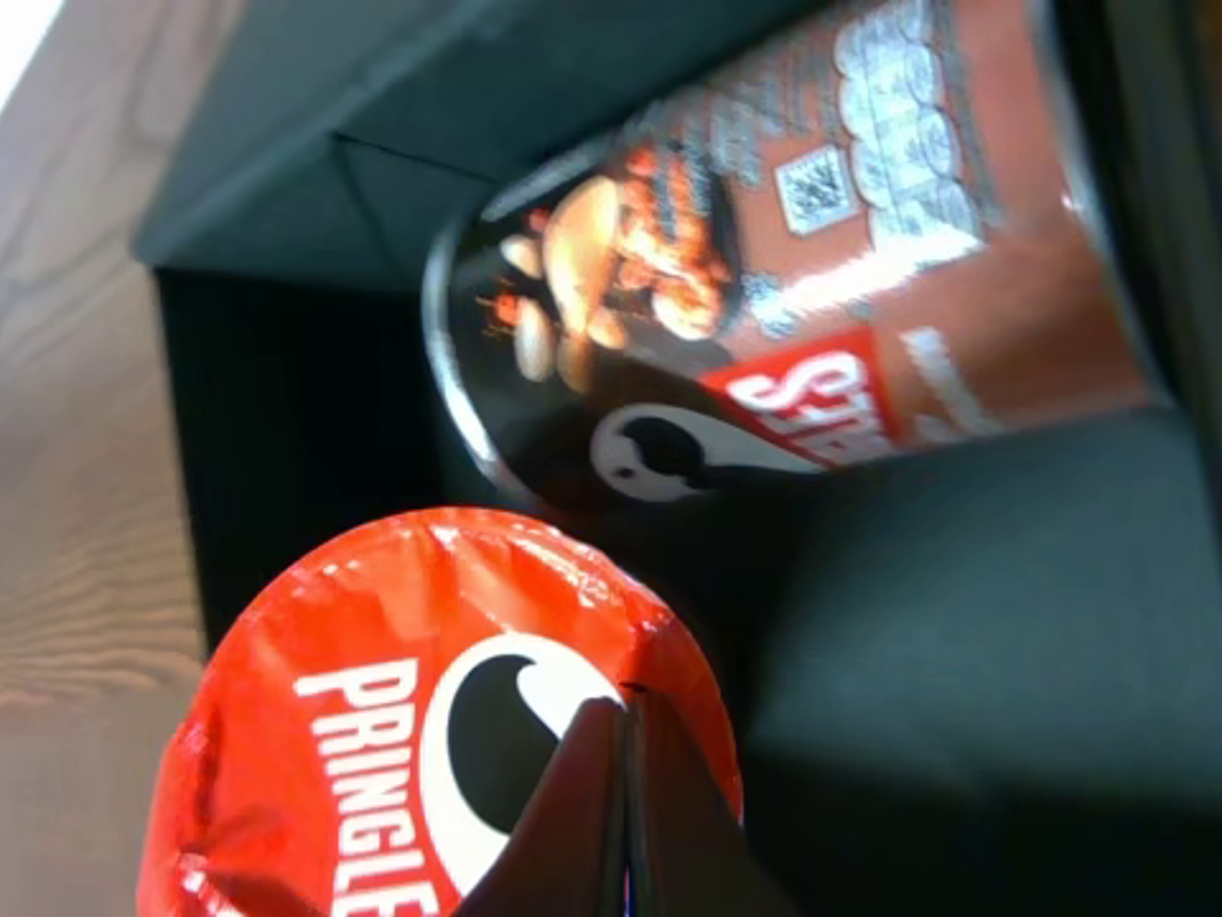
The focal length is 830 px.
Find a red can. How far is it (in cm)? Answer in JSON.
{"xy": [790, 289], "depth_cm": 10.3}
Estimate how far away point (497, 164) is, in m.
0.162
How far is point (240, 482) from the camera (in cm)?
20.1
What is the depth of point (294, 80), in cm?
15.3
